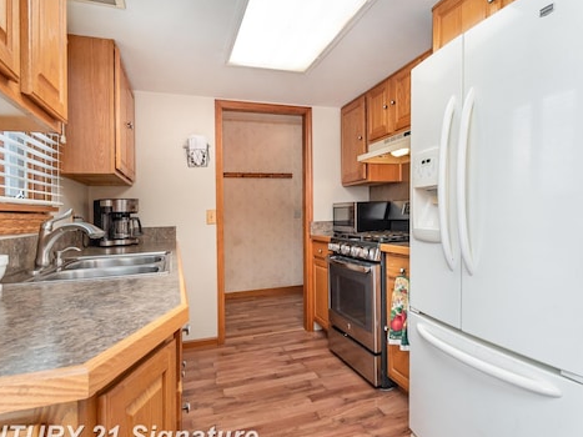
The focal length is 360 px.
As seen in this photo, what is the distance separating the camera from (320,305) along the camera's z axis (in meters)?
3.22

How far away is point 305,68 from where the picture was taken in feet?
8.05

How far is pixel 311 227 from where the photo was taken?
3.39 meters

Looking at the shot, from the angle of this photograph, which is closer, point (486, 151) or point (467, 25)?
point (486, 151)

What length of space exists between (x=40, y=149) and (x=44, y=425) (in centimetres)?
179

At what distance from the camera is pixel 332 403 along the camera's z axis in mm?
2053

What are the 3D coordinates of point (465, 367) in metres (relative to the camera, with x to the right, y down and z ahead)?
(0.63, 0.54, 1.27)

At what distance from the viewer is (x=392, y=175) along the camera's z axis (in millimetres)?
3048

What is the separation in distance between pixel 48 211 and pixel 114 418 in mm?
1692

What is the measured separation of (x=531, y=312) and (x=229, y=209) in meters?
4.09

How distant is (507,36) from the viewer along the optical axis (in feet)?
3.50

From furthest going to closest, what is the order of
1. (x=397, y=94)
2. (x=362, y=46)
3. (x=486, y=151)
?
(x=397, y=94), (x=362, y=46), (x=486, y=151)

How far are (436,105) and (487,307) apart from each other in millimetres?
787

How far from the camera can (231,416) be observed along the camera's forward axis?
197 cm

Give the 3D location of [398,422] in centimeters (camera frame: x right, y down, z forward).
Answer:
(56, 106, 185)

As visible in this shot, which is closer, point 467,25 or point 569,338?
point 569,338

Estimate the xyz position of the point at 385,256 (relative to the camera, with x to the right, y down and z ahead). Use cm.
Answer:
(58, 23, 218)

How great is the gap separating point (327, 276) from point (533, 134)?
7.15 feet

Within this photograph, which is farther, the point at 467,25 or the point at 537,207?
the point at 467,25

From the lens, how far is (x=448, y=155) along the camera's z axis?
129 cm

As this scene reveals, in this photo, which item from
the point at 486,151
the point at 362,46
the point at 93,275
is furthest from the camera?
the point at 362,46

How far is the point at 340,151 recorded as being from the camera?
3.47 meters

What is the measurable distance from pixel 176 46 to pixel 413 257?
1.77m
